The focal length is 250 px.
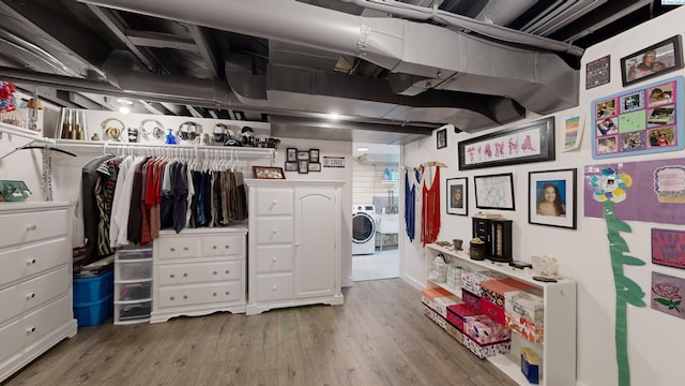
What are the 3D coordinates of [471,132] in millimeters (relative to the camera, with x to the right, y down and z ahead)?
(1366, -641, 2695)

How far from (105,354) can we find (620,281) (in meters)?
3.80

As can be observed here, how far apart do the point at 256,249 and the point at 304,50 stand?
210cm

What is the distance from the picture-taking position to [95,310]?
8.48ft

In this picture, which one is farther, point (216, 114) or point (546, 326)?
point (216, 114)

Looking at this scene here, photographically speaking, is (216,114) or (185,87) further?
(216,114)

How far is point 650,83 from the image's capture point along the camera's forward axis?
141 centimetres

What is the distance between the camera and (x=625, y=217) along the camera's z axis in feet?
4.94

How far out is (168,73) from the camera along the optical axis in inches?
91.4

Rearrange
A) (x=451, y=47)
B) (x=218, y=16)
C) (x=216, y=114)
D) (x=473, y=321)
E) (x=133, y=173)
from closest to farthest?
(x=218, y=16) → (x=451, y=47) → (x=473, y=321) → (x=133, y=173) → (x=216, y=114)

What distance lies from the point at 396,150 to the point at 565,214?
334 centimetres

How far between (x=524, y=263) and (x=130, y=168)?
12.4 ft

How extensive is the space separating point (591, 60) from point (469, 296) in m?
1.99

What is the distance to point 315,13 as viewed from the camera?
1.22 metres

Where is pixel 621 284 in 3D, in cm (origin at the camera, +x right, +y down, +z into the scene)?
(167, 55, 152)

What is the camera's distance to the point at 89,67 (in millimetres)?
1945

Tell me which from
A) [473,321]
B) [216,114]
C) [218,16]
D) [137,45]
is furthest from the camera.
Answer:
[216,114]

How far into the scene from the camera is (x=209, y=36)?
69.2 inches

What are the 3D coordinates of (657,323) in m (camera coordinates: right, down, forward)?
(1.71, 0.71, 1.38)

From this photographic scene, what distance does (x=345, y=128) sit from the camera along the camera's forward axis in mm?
3051

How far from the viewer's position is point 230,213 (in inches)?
117

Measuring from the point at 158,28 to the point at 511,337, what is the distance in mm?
3640

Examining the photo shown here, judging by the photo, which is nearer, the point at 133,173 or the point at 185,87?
the point at 185,87
